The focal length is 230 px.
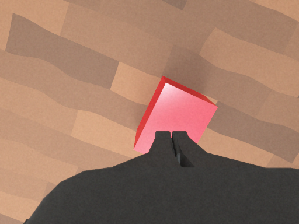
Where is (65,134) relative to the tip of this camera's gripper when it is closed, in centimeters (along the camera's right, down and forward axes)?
(-8.2, 0.1, 6.4)

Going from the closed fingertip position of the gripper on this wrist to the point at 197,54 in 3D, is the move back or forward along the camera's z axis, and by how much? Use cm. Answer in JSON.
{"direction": "forward", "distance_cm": 4.6}

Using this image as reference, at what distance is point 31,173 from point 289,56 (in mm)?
233

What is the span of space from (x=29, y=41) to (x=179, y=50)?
0.113 meters

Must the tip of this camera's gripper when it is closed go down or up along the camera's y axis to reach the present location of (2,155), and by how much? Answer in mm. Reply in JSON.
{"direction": "down", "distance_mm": 19}

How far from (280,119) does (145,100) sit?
11.2cm

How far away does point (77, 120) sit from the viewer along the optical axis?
18.6 centimetres

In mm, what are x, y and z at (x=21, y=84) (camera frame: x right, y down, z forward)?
(-101, -22, 178)

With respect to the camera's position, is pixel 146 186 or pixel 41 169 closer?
pixel 146 186

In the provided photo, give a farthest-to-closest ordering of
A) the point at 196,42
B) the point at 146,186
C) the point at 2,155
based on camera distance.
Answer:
the point at 2,155 → the point at 196,42 → the point at 146,186

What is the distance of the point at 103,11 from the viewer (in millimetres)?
163

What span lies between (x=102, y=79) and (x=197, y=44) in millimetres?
77

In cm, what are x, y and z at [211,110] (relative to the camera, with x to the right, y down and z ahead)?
(3.9, -0.1, 14.3)

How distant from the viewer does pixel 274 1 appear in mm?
161

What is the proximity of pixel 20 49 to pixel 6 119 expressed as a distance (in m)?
0.059

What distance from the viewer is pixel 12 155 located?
194 millimetres

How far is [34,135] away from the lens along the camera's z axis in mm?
189

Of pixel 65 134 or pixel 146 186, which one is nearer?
pixel 146 186

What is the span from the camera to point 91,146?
0.629 ft

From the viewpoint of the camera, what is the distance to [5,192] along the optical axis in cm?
20.4

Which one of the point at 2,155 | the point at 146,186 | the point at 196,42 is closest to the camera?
the point at 146,186

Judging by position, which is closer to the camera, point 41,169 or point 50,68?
point 50,68

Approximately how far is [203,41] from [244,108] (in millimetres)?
63

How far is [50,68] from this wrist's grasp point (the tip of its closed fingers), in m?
0.113

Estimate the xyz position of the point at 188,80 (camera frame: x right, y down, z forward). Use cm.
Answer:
(3.1, -2.5, 17.7)

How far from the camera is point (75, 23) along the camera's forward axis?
0.543 ft

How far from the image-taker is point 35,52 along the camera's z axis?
0.562 ft
